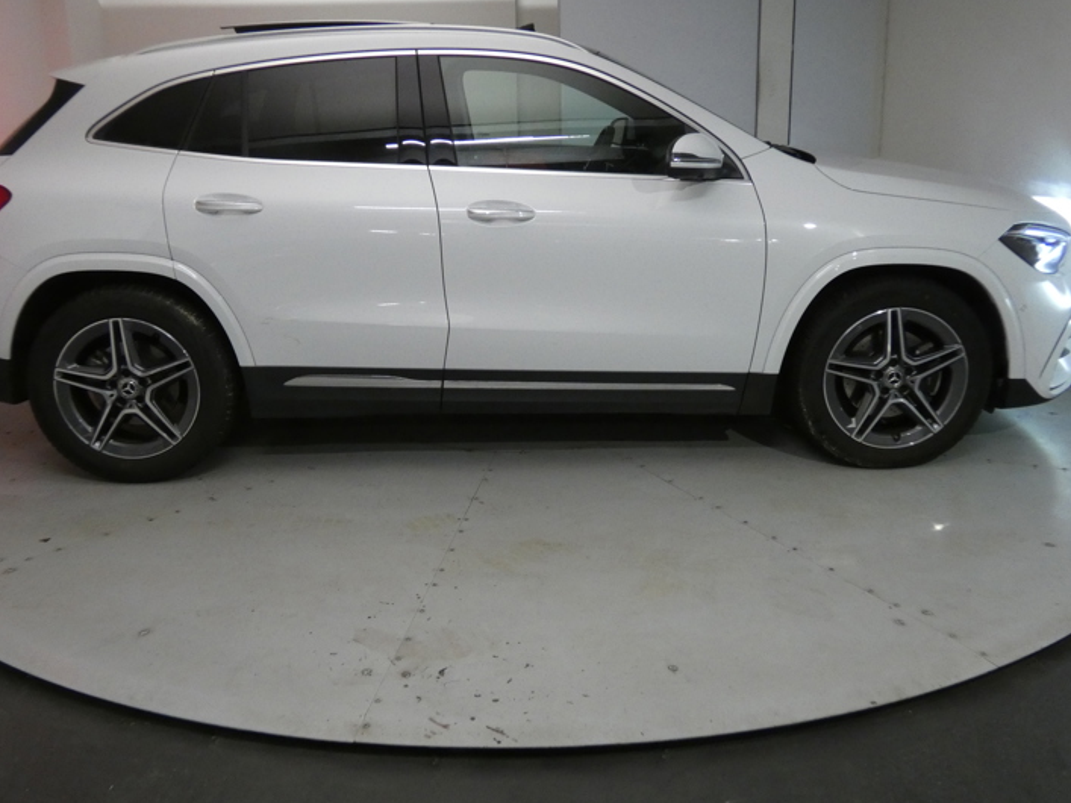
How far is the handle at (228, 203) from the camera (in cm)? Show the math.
Endpoints: (194, 204), (262, 204)
Physical span ≈ 23.3 cm
Span in pixels = 262 - 194 = 68 px
Focal length ≈ 1050 px
Distance from the camera = focal length * physical span / span in pixels = 1050 * 23.3 / 68 = 359.8 cm
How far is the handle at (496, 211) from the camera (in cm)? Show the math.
Endpoints: (466, 211), (534, 211)
Physical span ≈ 23.3 cm
Span in pixels = 534 - 466 = 68 px
Distance from the camera = focal length * physical span / span in pixels = 1050 * 23.3 / 68 = 359.8 cm
